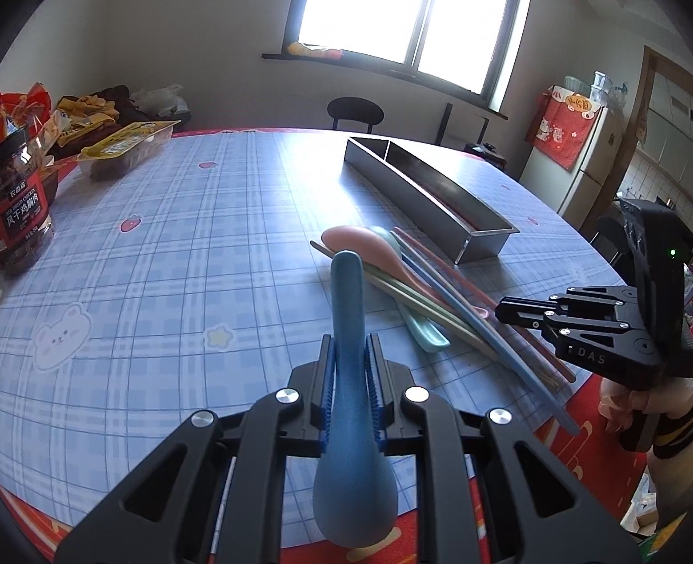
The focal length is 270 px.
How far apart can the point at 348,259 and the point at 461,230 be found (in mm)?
169

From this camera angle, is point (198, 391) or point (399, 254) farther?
point (399, 254)

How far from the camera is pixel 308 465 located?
0.365ft

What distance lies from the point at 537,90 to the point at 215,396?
91.92 inches

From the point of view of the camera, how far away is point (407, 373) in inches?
3.57

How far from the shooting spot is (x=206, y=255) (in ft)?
0.66

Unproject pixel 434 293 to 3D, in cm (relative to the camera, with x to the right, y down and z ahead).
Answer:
(6.9, 0.9, 20.7)

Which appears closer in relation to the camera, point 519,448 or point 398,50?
point 519,448

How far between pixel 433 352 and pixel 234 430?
0.13 meters

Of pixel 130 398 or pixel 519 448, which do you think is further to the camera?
pixel 130 398

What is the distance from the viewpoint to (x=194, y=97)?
0.86 meters

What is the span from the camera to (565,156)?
122.5 centimetres

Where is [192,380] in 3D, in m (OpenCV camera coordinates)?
(-0.086, 0.055, 0.129)

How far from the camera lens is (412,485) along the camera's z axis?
11.0 centimetres

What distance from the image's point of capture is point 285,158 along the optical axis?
14.97 inches

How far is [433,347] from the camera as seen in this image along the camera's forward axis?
0.16 m
